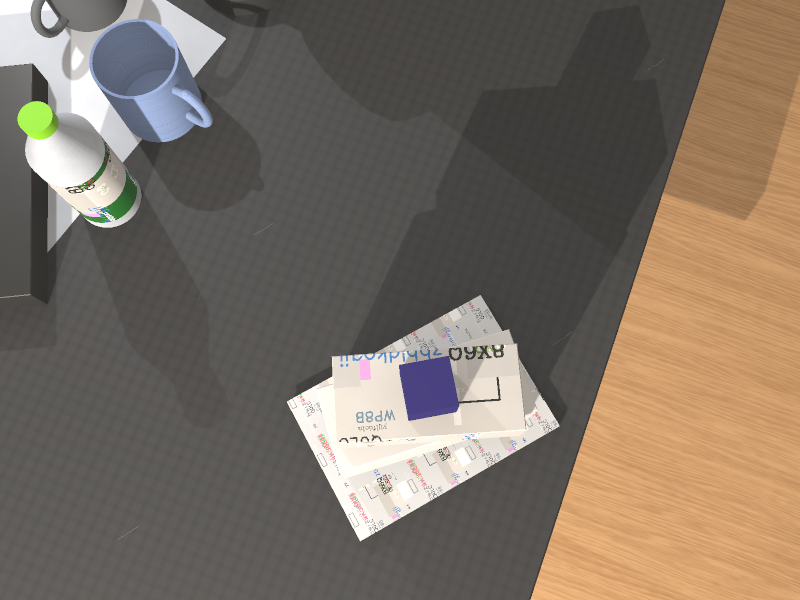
which is deeper the point at (x=49, y=179) or the block @ (x=428, y=388) Answer: the point at (x=49, y=179)
quick q: the point at (x=776, y=291) under 48 in from the cam? Answer: no
Please report the distance between the lens and the mug @ (x=141, y=70). Give it in inches. Answer: 36.5 in
Find which of the point at (x=149, y=34) and the box @ (x=383, y=402) lies farther from the camera. Answer: the point at (x=149, y=34)
Tell me the distance from the camera to the bottle @ (x=79, y=165). Give it in inches. Answer: 30.2 in
Along the viewing direction, how far away is the point at (x=397, y=449) in inches? Answer: 28.9 in
Say the depth of the point at (x=89, y=416). Give it in inches. Answer: 33.3 in
